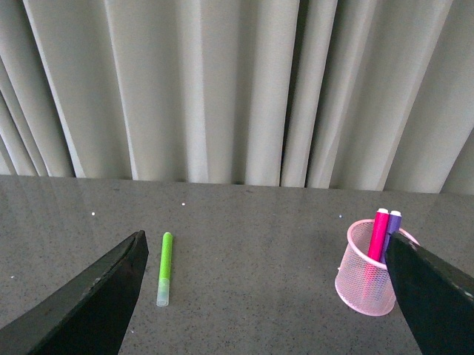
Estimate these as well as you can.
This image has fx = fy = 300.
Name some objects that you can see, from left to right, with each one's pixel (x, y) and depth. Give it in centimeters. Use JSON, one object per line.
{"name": "green marker", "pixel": [165, 265], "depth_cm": 43.5}
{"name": "pink mesh pen holder", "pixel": [364, 283], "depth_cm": 37.4}
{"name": "gray curtain", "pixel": [369, 95], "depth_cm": 58.8}
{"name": "pink marker", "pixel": [381, 218], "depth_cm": 36.5}
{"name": "purple marker", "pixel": [395, 217], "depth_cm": 36.3}

